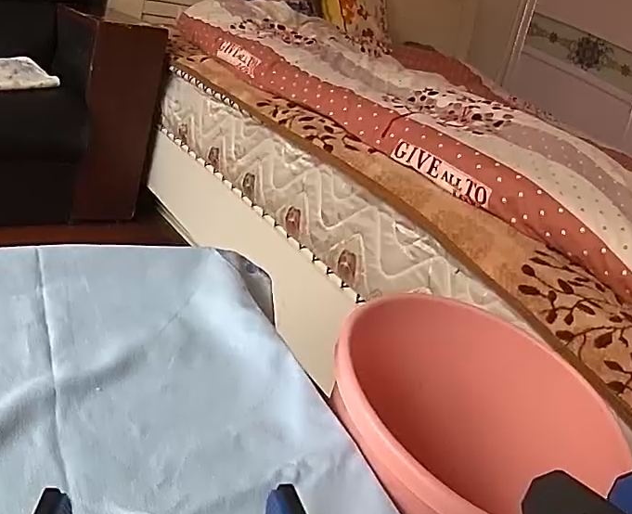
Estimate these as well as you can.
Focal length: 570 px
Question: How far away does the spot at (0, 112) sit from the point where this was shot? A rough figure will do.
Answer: About 111 centimetres

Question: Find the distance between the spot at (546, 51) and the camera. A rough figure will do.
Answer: About 296 centimetres

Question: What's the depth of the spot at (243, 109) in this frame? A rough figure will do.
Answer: About 112 centimetres

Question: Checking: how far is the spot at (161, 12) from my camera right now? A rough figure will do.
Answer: About 179 centimetres

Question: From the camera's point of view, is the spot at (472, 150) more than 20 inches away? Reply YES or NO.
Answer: YES

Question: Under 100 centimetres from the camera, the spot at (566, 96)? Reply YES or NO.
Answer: NO

